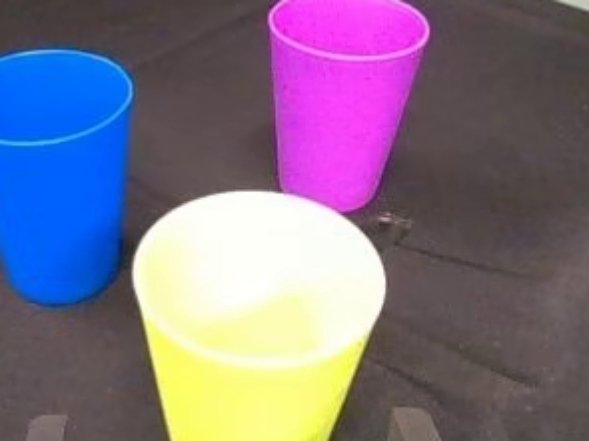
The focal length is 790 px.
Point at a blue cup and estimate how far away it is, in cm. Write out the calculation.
Location: (40, 116)
Edges: (39, 50), (39, 302)
Span in pixels = 302 - 50 = 252 px
Real span ≈ 9.6 cm
Distance = focal length * real span / span in pixels = 790 * 9.6 / 252 = 30.1 cm
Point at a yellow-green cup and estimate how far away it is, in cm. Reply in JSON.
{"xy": [258, 284], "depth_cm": 23.5}
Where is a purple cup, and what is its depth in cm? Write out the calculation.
Location: (360, 24)
Edges: (271, 73), (402, 116)
Span in pixels = sqrt((402 - 271)^2 + (116 - 73)^2) = 138 px
Real span ≈ 5.6 cm
Distance = focal length * real span / span in pixels = 790 * 5.6 / 138 = 32.1 cm
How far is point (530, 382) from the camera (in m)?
0.27
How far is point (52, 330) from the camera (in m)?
0.29
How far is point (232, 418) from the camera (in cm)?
19.2
